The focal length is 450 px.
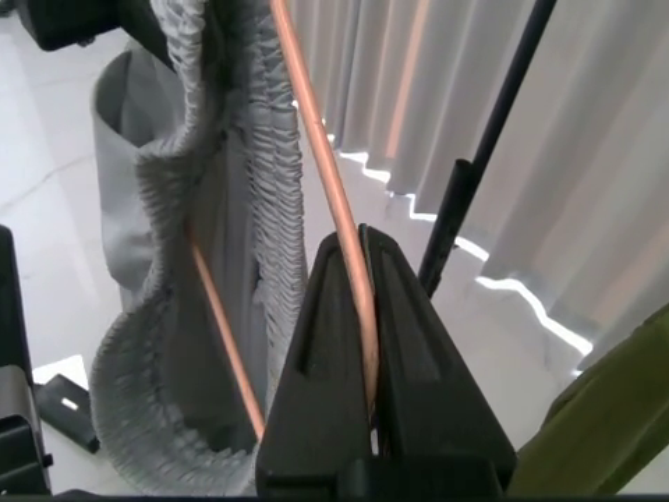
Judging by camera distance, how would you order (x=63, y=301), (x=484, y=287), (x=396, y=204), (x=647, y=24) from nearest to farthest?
(x=647, y=24), (x=63, y=301), (x=484, y=287), (x=396, y=204)

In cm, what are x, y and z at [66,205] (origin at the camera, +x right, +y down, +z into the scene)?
(-97.2, -16.5, 158.7)

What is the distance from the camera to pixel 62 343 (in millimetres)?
1174

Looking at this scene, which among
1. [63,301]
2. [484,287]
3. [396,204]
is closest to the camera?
[63,301]

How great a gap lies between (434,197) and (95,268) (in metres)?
1.210

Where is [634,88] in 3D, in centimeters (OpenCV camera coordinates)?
(72.2, -39.1, 109.4)

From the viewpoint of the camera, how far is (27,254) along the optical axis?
1396mm

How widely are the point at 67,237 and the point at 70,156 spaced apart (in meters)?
0.533

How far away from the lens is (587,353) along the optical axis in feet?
4.406

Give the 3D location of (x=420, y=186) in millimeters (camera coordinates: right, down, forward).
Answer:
(327, -248, 1727)

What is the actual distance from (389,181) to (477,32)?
2.138 feet

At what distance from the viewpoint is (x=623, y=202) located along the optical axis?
1181 millimetres

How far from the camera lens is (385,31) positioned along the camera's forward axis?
173.8 cm

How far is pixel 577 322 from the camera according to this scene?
1378mm

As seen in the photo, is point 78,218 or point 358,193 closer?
point 78,218

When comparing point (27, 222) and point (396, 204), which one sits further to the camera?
point (396, 204)

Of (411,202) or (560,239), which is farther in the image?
(411,202)

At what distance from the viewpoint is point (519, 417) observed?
1.203 metres

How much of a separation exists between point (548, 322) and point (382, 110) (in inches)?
39.84

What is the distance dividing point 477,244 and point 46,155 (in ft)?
5.759

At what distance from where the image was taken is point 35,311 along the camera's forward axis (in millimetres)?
1240

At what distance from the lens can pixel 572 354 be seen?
1365 millimetres

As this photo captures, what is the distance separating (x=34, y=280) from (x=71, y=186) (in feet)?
1.645
